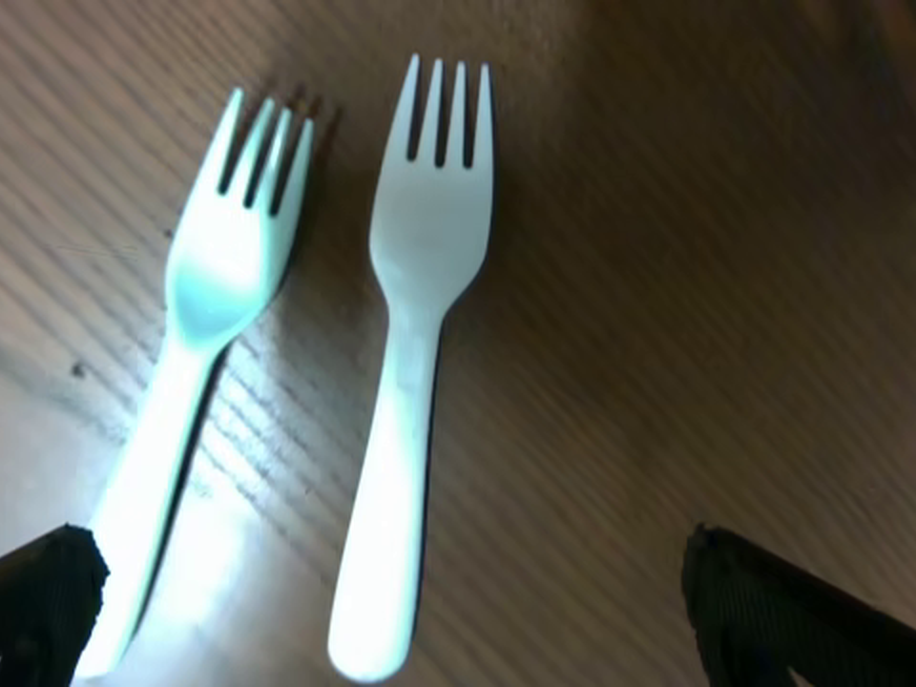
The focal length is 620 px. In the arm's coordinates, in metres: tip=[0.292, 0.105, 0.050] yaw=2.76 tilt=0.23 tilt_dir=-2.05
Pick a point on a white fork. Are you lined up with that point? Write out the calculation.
White fork: pixel (434, 199)
Going straight down, the gripper lands at: (377, 423)
Gap right in the picture ≈ 0.012 m
Gap up in the picture ≈ 0.056 m
Picture right, in the arm's axes = (cos(yaw), sin(yaw)) = (cos(2.76), sin(2.76)) = (-0.928, 0.372)
Picture up, in the arm's axes = (-sin(yaw), cos(yaw)) = (-0.372, -0.928)
Move = gap right × picture right + gap up × picture up = 0.012 × (-0.928, 0.372) + 0.056 × (-0.372, -0.928) = (-0.032, -0.048) m
New position = tip + move = (0.292, 0.105) + (-0.032, -0.048) = (0.260, 0.057) m
Length of the move = √((-0.032)² + (-0.048)²) = 0.058 m
Lined up (within 0.02 m)? 0.058 ≥ 0.02, so no
